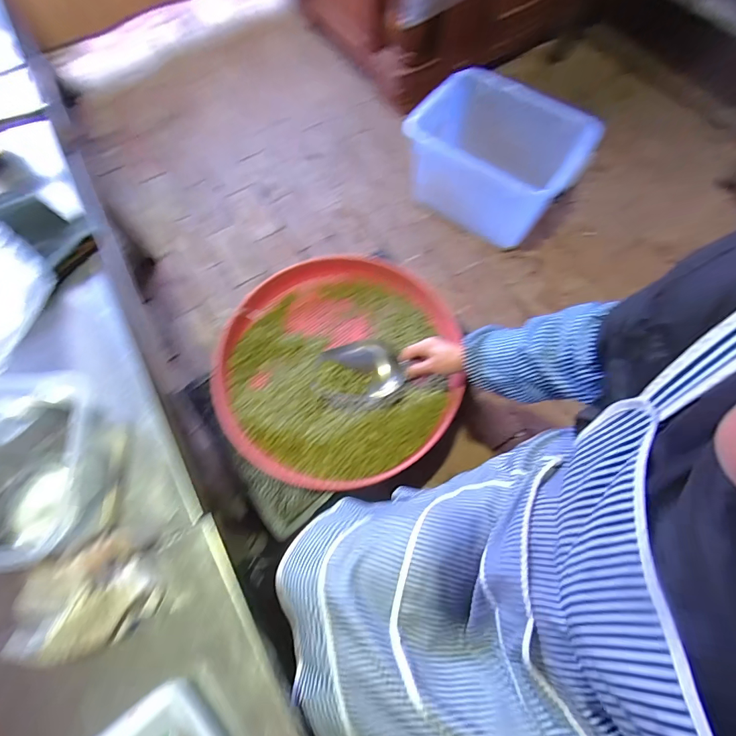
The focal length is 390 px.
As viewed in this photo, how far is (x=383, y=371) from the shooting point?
2.535ft

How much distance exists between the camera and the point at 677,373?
0.814 feet

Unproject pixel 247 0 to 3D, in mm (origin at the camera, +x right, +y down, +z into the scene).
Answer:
(-420, -1277, 1363)

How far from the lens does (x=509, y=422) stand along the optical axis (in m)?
1.08

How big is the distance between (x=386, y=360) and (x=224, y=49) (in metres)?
1.26

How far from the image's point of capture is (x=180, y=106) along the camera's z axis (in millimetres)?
1324

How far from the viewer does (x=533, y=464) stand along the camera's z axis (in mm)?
491

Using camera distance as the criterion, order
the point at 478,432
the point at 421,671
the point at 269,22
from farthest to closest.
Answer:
the point at 269,22 → the point at 478,432 → the point at 421,671

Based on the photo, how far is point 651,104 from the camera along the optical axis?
47.81 inches

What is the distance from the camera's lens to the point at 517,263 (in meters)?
1.27

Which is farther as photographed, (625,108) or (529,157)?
(625,108)

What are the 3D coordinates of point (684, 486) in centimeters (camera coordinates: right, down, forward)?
(18.1, 6.8, 22.5)

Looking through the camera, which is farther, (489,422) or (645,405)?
(489,422)

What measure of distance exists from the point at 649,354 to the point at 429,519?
32.0 centimetres

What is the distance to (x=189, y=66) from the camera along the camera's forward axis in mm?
1285

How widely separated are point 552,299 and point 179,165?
1.35 metres

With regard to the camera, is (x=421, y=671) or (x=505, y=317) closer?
(x=421, y=671)

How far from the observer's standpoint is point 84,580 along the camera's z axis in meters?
0.40

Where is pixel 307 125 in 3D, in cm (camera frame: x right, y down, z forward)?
(-21.8, -87.3, 141.1)

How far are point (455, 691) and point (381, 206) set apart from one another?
4.469 ft

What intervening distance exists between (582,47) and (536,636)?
1660 mm

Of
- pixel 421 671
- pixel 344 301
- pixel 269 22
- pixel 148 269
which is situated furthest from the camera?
pixel 269 22

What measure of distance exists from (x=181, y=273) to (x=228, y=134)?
551 mm
